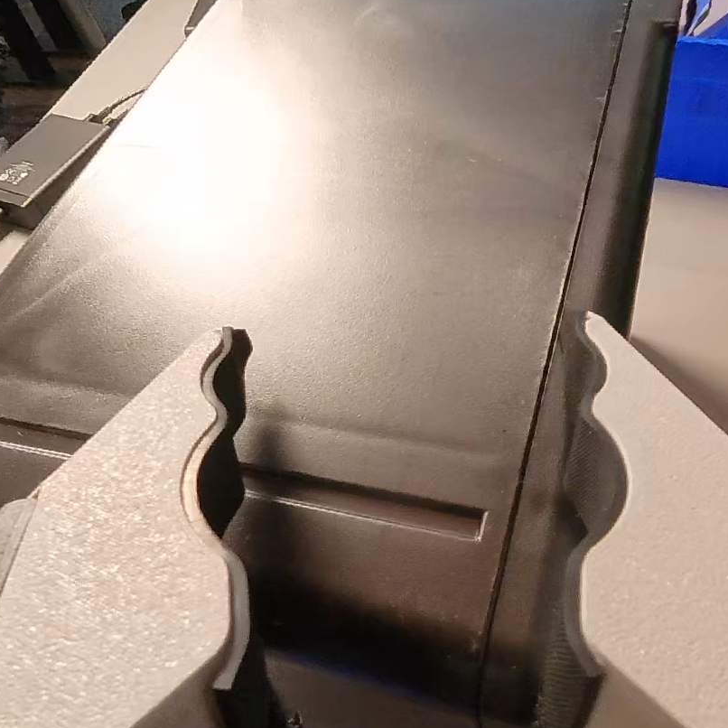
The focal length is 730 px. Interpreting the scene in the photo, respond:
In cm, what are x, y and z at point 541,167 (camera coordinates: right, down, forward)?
(4.6, -4.9, 18.5)

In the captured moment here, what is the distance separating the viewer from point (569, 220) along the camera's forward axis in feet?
0.562

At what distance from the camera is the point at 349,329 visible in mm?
164

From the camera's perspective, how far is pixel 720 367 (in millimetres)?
386

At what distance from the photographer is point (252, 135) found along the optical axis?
0.716 feet

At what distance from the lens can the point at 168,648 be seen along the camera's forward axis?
0.072m

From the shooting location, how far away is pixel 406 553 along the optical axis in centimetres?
12.9

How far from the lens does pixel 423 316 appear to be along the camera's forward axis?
0.530 ft

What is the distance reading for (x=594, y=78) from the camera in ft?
0.667

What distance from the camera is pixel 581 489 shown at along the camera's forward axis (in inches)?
4.11
